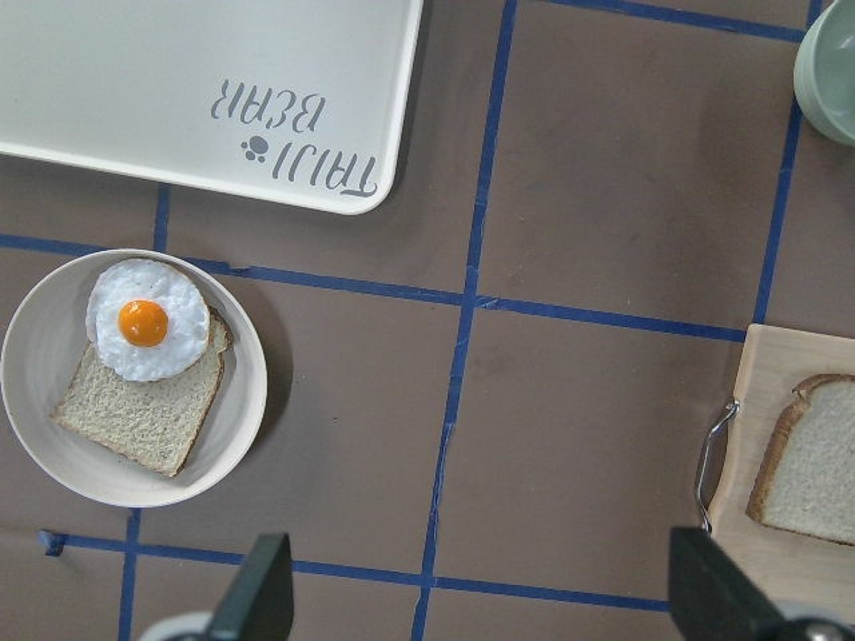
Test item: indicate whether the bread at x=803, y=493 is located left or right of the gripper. Right
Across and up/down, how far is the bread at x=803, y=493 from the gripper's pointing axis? Right by 28.5 cm, down by 11.7 cm
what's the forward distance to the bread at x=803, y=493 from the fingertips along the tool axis Roughly 32.4 cm
